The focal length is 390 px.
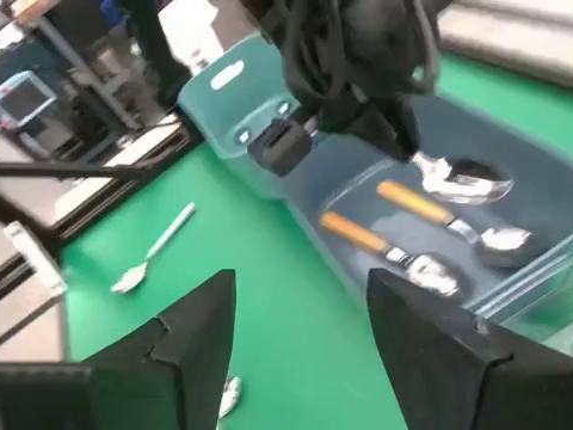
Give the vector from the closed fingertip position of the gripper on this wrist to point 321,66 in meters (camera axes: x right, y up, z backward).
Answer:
(0.018, 0.113, -0.138)

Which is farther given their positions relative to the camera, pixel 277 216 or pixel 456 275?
pixel 277 216

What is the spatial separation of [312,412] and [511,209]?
27.0 centimetres

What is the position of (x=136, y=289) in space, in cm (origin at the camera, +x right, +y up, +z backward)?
(-22.3, -11.1, -56.2)

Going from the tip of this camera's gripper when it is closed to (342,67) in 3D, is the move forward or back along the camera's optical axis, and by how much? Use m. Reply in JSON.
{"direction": "forward", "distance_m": 0.130}

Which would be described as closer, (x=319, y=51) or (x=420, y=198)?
(x=319, y=51)

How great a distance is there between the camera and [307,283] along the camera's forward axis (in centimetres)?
45.5

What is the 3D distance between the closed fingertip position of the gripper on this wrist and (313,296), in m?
0.340

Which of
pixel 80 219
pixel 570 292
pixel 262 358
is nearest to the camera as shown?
pixel 570 292

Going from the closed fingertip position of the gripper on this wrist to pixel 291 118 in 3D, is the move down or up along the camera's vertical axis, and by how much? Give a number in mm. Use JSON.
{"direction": "up", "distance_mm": 84}

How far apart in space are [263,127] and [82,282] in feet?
1.318

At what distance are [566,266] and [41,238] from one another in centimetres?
75.3

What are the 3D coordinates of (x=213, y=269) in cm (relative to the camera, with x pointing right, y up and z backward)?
(-10.1, -7.4, -52.6)

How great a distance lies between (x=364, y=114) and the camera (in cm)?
26.9

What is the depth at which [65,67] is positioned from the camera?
227.5 centimetres

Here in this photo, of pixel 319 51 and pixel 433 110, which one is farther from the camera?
pixel 433 110

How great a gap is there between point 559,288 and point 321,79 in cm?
23.4

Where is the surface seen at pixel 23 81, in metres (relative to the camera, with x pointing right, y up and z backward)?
(-1.498, 0.758, -2.097)

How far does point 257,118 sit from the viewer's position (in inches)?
27.04

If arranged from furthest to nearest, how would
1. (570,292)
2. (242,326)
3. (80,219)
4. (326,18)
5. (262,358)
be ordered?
(80,219)
(242,326)
(262,358)
(570,292)
(326,18)

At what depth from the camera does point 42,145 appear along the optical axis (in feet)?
8.102

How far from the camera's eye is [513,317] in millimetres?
292

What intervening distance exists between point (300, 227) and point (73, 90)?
272.3 cm

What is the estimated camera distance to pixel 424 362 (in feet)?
0.255

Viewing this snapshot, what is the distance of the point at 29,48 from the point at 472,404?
2.662m

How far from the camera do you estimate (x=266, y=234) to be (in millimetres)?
524

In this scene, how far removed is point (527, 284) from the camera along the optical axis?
0.873 feet
